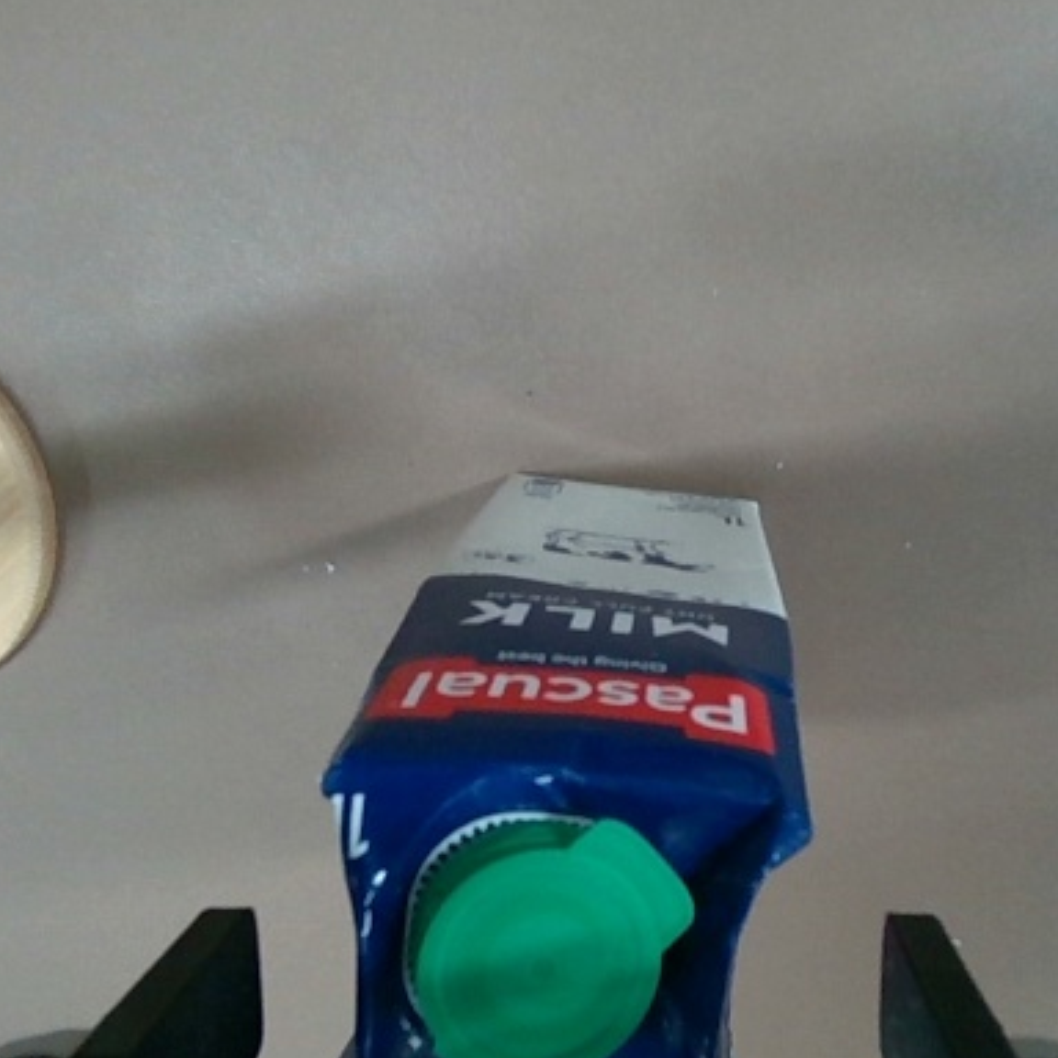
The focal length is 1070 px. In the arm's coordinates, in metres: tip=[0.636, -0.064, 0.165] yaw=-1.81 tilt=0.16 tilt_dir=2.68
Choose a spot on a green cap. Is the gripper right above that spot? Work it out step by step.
Green cap: at (546, 927)
Going straight down, the gripper lands at: (569, 977)
Gap right in the image: about 0.001 m
Gap up in the image: about 0.028 m
Image right, in the arm's axes = (cos(yaw), sin(yaw)) = (cos(-1.81), sin(-1.81)) = (-0.237, -0.972)
Image up, in the arm's axes = (-sin(yaw), cos(yaw)) = (0.972, -0.237)
Move = gap right * image right + gap up * image up = 0.001 * (-0.237, -0.972) + 0.028 * (0.972, -0.237) = (0.027, -0.008) m
Target = tip + move = (0.636, -0.064) + (0.027, -0.008) = (0.663, -0.072) m
Distance to move = sqrt(0.027^2 + (-0.008)^2) = 0.028 m
Lined up (within 0.02 m)? 0.028 >= 0.02, so no
